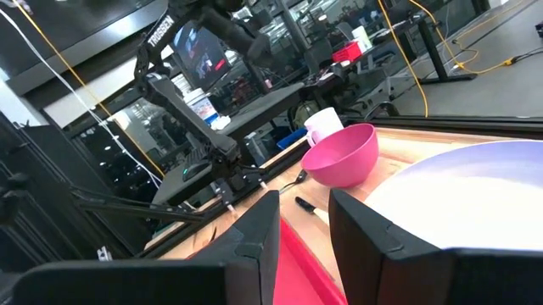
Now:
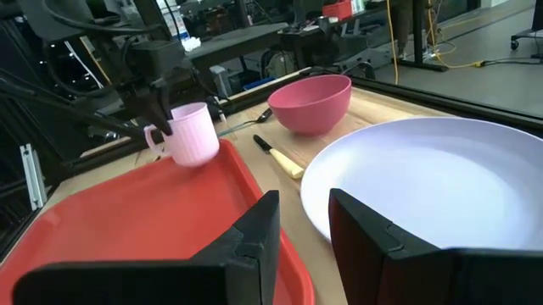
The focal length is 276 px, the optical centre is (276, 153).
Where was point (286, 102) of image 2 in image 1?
[318, 162]
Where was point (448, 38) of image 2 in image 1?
[467, 46]
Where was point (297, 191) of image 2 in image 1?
hidden
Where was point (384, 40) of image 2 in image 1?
[401, 65]
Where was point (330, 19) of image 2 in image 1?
[342, 64]
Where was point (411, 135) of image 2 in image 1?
[450, 168]
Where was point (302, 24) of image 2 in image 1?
[317, 75]
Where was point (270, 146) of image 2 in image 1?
[313, 207]
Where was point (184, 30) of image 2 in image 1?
[213, 112]
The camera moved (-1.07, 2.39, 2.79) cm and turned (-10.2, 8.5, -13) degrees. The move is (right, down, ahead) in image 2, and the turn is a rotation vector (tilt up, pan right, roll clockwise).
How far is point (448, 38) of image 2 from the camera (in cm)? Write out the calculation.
Same point in image 1: (467, 46)
Lens distortion: small
Corrected for the turn = (467, 46) rotated by (10.2, -8.5, 13) degrees = (446, 41)
Disparity in y = 41 − 38 = 3 px, too small to triangulate
Depth ≈ 357.3 cm
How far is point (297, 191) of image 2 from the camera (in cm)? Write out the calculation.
Same point in image 1: hidden, so can't triangulate
Depth ≈ 37.9 cm
